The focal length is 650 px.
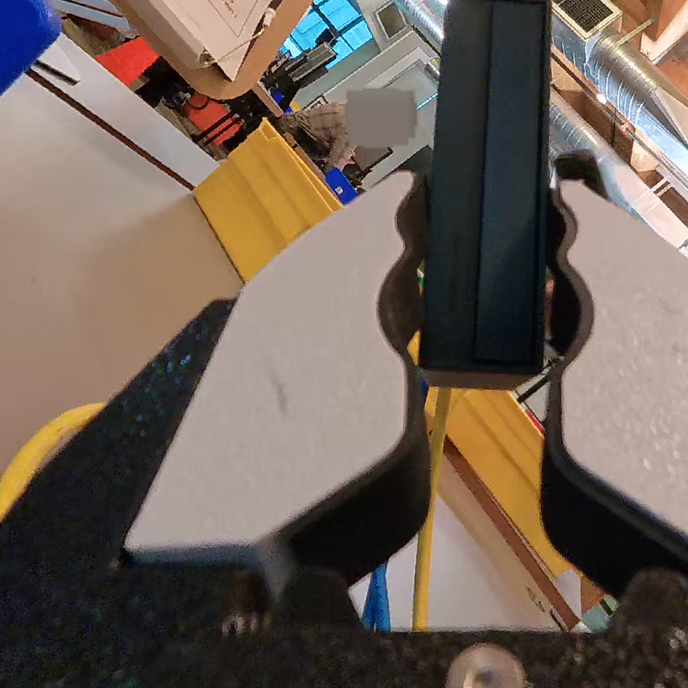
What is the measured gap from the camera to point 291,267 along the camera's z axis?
0.337 ft

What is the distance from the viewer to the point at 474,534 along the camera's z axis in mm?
727

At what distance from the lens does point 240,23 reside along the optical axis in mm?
536

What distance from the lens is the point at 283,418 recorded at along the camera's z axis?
8.1cm

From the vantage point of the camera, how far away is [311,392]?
0.274 feet

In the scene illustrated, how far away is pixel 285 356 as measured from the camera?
0.290ft

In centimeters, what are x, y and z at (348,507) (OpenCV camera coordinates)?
(0.1, 1.6, 7.1)

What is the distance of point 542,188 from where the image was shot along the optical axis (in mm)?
120

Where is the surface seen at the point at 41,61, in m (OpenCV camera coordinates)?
(-0.229, -0.226, 0.548)

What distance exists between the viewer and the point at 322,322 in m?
0.093

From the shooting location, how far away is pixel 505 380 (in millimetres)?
124
